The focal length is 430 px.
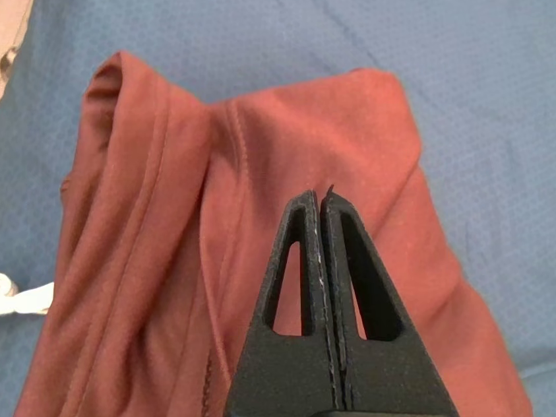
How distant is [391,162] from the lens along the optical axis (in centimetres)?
21.6

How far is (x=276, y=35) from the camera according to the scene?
321 mm

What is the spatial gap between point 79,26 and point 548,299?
1.231 feet

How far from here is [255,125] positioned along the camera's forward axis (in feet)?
0.777

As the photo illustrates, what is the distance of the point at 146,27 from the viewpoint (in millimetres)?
293

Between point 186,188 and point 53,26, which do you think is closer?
point 186,188

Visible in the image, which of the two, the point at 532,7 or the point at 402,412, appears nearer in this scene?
the point at 402,412

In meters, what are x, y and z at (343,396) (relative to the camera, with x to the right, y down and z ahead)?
(0.011, 0.032, 0.073)

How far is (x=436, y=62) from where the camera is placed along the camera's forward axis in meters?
0.357

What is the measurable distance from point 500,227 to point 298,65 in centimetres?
19.2

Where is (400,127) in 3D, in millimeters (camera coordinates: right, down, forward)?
(64, -43, 228)

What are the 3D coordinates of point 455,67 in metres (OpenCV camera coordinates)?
(0.147, -0.117, 0.360)

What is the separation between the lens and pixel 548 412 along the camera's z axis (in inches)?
11.09

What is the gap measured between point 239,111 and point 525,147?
24.7 cm

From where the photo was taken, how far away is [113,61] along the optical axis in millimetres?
218

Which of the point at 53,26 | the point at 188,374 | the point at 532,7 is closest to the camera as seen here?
the point at 188,374

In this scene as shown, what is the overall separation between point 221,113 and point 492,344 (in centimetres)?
19.6

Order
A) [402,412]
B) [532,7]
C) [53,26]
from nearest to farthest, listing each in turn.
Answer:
1. [402,412]
2. [53,26]
3. [532,7]

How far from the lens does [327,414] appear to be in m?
0.066

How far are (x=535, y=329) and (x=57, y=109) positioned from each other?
35.0 centimetres

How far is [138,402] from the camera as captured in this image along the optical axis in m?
0.180

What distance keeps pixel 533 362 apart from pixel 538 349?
0.010 metres

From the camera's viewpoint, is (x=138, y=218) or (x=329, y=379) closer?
(x=329, y=379)
